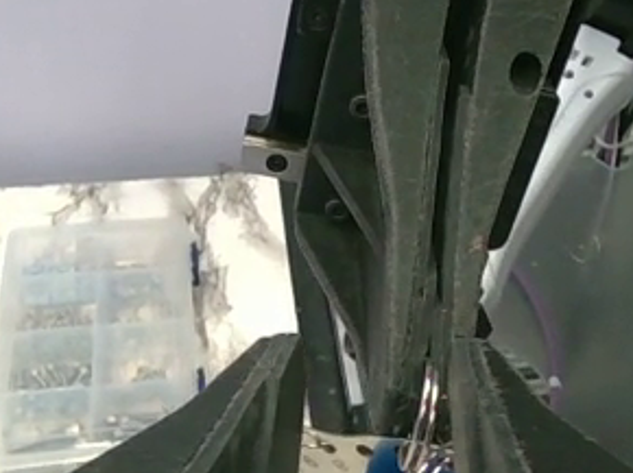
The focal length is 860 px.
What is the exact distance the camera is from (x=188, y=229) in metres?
0.706

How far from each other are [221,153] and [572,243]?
1.090ft

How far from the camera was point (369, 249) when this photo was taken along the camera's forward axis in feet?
0.657

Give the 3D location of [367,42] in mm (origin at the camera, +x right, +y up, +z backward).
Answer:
(11, 41, -181)

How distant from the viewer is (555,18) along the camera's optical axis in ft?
0.598

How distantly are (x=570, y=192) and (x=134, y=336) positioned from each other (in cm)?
41.5

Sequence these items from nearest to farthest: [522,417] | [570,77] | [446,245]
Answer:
[522,417] < [446,245] < [570,77]

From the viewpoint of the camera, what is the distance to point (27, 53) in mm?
716

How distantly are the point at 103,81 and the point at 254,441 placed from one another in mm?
671

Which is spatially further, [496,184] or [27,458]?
[27,458]

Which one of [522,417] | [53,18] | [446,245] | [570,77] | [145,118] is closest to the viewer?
[522,417]

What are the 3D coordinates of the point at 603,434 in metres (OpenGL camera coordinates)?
(0.212, -0.147, -0.610)

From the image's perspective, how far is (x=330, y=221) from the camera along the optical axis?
0.225 meters

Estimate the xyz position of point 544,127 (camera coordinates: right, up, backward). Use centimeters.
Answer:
(5.9, 2.8, -21.8)

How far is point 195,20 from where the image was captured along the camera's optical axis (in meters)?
0.709

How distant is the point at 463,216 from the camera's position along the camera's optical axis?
0.176m

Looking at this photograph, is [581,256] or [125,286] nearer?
[125,286]

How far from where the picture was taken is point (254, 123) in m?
0.239

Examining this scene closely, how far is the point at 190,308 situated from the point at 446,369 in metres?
0.504

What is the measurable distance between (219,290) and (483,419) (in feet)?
1.974

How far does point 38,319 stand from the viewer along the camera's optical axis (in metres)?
0.644

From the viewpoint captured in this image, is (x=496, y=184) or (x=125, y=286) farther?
(x=125, y=286)

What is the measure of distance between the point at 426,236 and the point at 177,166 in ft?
2.165
